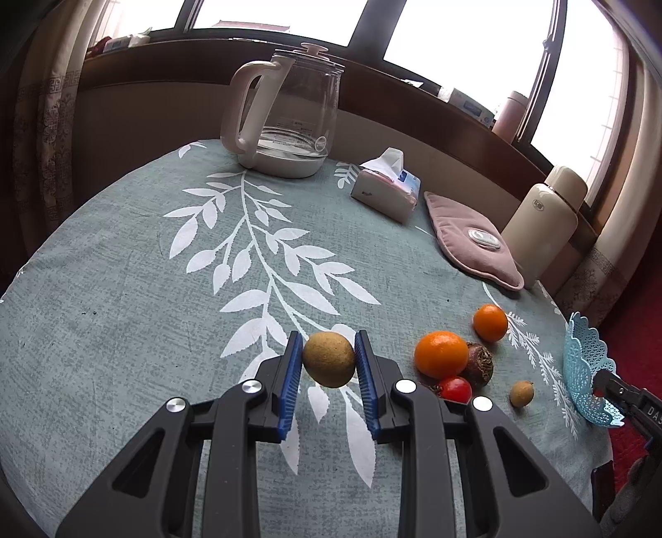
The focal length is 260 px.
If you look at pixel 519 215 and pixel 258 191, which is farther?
pixel 519 215

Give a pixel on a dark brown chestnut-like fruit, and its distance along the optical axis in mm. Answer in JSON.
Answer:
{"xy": [482, 364], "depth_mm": 173}

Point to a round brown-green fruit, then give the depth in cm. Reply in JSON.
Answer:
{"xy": [329, 364], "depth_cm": 11.2}

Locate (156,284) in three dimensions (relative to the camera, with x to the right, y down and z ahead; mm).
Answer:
(-120, 8, 149)

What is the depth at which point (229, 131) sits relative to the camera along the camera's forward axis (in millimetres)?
269

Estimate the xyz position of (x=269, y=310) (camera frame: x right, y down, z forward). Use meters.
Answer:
(-0.041, 0.026, 0.174)

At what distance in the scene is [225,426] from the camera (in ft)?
0.193

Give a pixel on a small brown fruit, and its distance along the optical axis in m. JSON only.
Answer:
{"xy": [521, 394], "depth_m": 0.163}

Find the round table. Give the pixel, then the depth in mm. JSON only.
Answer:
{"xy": [124, 290], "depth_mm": 133}

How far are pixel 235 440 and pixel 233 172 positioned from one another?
0.325m

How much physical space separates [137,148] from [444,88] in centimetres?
79.0

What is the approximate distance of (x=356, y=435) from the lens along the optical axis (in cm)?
12.6

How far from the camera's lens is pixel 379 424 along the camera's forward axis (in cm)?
6.8

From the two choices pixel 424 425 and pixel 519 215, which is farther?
pixel 519 215

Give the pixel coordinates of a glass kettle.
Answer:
(286, 116)

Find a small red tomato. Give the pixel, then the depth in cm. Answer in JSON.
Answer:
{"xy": [455, 389], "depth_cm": 14.4}

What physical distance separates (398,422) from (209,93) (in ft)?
2.099

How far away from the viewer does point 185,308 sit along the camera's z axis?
14.8 centimetres

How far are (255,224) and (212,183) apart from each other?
89 mm

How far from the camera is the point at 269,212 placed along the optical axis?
25.9 centimetres

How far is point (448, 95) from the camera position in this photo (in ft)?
1.399

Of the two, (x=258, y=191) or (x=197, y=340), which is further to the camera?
(x=258, y=191)

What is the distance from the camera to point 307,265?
0.728ft
